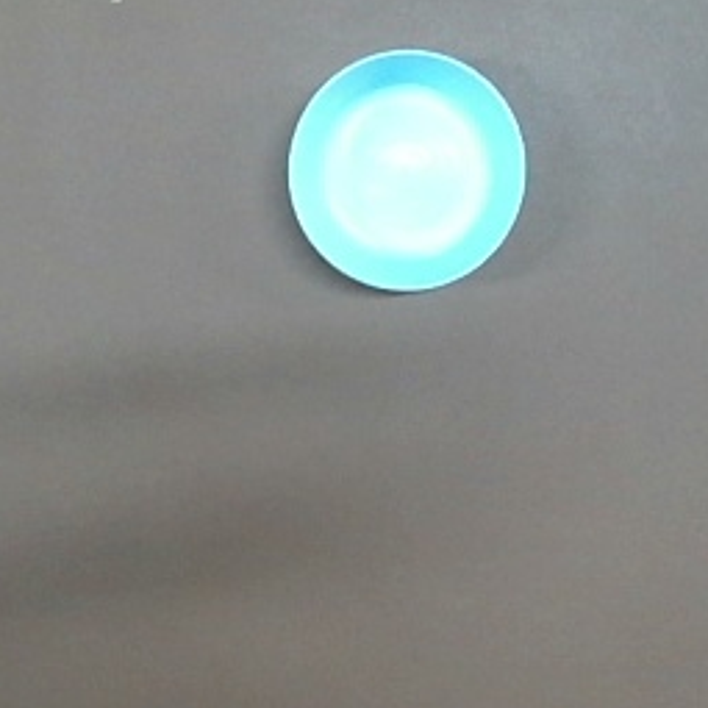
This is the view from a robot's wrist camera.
Q: Find the depth of the blue bowl seen at (406, 170). Measure in metres. Format: JSON
A: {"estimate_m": 0.58}
Q: Does a 0.3 m opening suffice to grasp the blue bowl seen at (406, 170) across its width? Format: JSON
A: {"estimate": true}
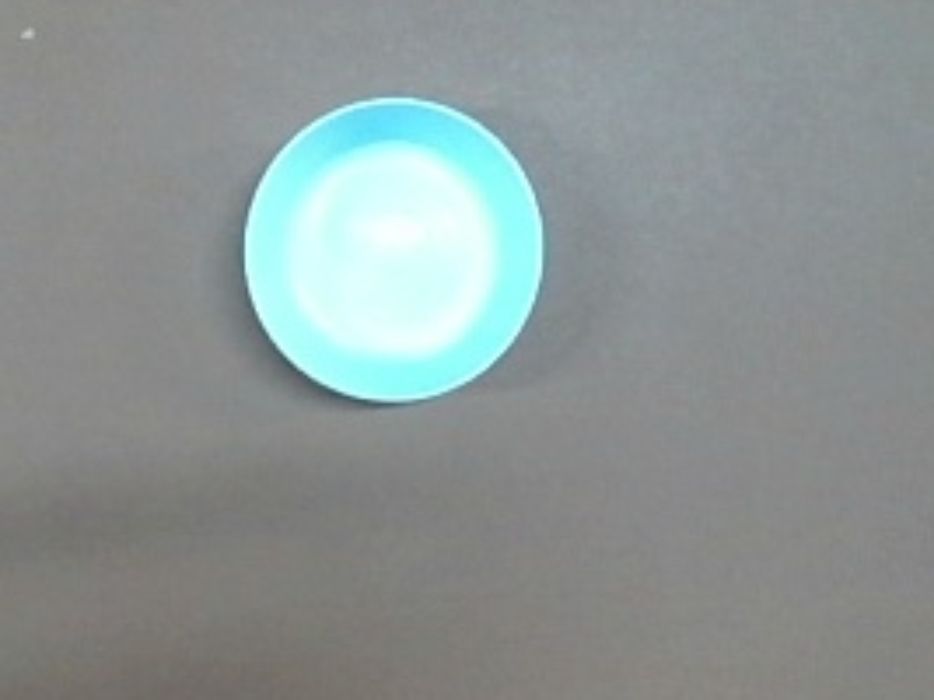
Q: Find the depth of the blue bowl seen at (397, 250). Measure in metres. Format: JSON
A: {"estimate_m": 0.58}
